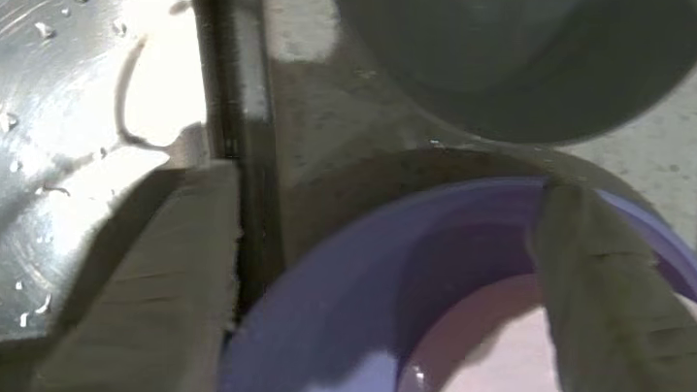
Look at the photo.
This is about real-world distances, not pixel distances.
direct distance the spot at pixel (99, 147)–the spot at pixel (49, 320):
11.9 centimeters
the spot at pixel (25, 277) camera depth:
39.3 centimeters
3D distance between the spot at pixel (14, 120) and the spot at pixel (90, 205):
6.9 centimeters
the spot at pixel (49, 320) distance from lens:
39.8 centimeters
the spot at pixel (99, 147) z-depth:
39.1 centimeters
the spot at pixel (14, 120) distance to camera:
38.2 centimeters
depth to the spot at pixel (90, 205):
39.4 centimeters
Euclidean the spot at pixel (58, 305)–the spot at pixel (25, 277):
2.7 centimeters
